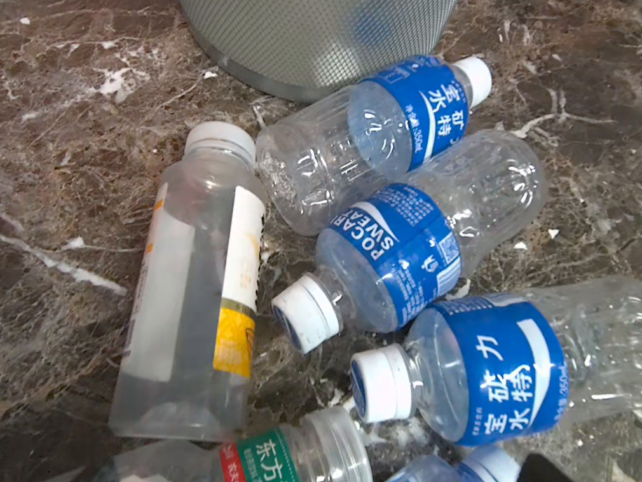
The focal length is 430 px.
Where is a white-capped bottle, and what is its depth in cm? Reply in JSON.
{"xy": [396, 250], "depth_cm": 20.1}
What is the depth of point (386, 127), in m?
0.235
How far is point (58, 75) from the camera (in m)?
0.292
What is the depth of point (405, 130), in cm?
23.8
